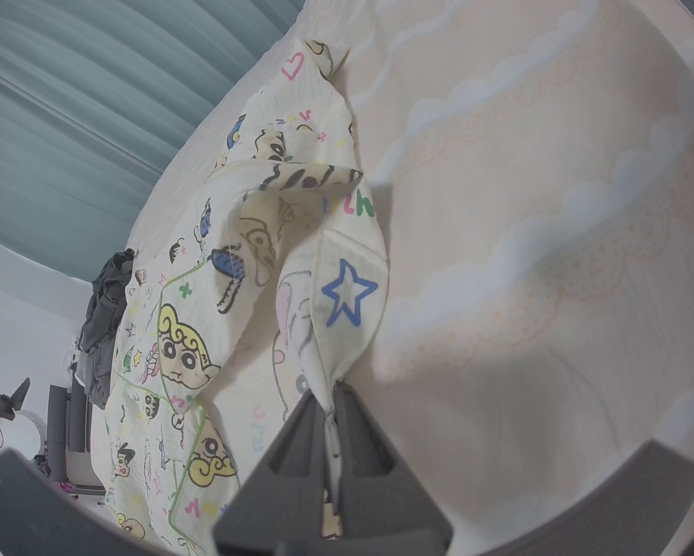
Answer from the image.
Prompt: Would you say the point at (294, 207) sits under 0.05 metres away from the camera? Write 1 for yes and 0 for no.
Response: 0

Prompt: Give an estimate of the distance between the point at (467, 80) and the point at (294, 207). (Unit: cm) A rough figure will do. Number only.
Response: 11

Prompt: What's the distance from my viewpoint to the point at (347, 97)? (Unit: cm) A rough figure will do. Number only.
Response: 15

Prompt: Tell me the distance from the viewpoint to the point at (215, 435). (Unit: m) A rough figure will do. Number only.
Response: 0.11

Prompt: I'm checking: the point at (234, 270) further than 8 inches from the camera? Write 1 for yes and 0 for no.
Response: 0

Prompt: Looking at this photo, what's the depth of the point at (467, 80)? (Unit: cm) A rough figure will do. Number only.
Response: 9

